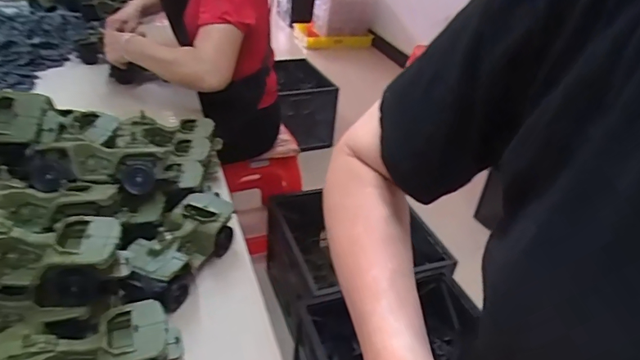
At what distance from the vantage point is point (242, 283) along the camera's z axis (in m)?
0.646

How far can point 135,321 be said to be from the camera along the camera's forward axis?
0.496m

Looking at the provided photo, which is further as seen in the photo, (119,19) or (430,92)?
(119,19)

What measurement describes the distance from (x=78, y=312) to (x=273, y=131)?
0.934 metres

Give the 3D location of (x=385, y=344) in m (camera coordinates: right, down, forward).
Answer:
(0.037, 0.093, 0.259)

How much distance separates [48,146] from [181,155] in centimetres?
21.2

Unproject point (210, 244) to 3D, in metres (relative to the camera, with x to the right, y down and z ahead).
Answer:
(-0.151, 0.089, 0.637)

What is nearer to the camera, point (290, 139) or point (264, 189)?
point (290, 139)

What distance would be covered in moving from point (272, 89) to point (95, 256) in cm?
77.6

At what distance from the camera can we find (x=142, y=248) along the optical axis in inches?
23.01

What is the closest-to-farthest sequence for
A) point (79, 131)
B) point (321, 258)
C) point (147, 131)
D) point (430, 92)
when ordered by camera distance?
point (430, 92) < point (79, 131) < point (147, 131) < point (321, 258)

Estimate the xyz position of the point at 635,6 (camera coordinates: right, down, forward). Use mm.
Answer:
(118, -65, 171)

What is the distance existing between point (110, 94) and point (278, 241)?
2.075 ft

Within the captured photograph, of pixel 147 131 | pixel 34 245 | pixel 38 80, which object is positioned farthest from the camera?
pixel 38 80

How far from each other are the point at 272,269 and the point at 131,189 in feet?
3.028

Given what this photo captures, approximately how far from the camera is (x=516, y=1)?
0.214m

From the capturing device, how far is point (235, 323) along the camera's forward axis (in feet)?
1.952

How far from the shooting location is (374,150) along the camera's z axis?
1.134 feet

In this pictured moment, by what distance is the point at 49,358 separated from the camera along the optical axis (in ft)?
1.485

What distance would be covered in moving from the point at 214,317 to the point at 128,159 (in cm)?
24.9

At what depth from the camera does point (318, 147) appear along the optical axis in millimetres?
2266

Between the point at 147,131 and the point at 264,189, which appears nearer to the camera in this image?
the point at 147,131

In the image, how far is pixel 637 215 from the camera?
0.483ft
